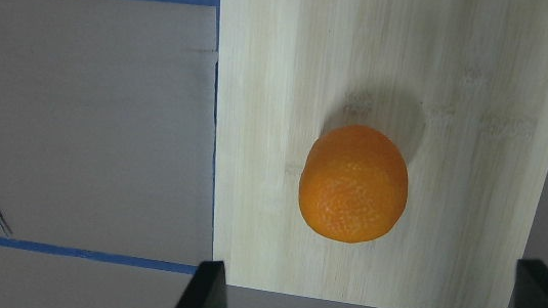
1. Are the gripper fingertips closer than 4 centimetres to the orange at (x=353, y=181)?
no
